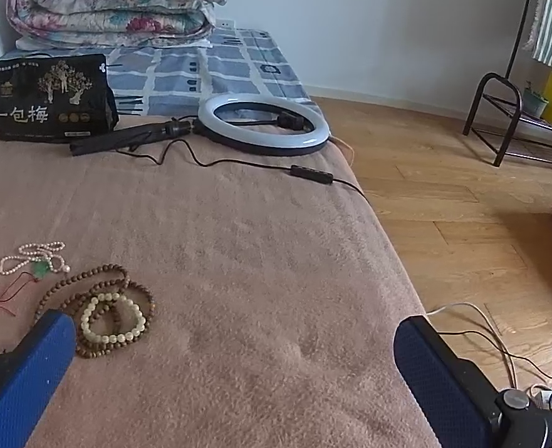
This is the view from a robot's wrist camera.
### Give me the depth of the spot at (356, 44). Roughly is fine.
Around 67 in.

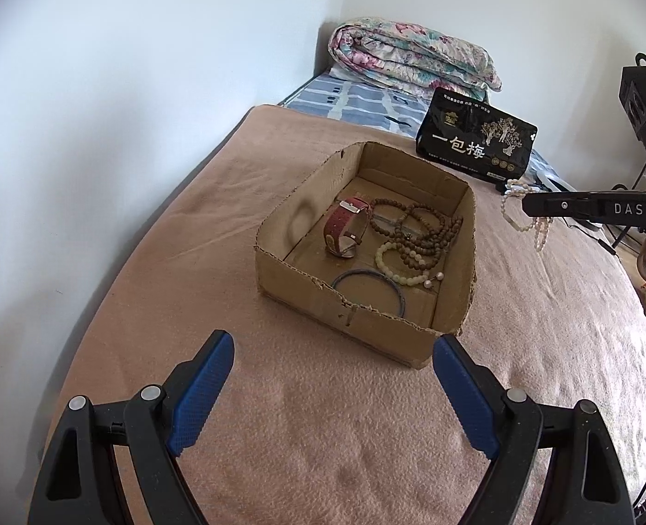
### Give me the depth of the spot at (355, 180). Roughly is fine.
Around 16 in.

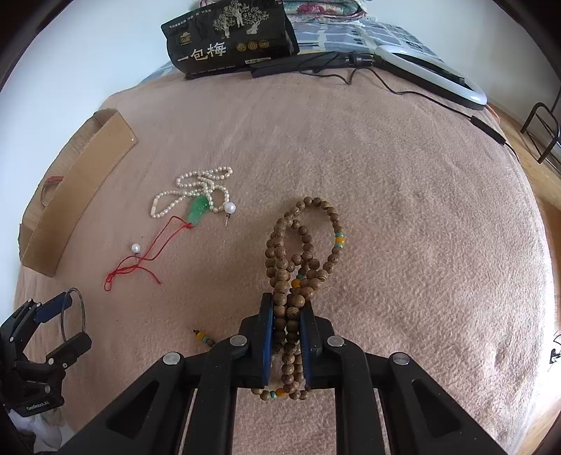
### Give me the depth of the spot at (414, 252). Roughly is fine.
Around 5 in.

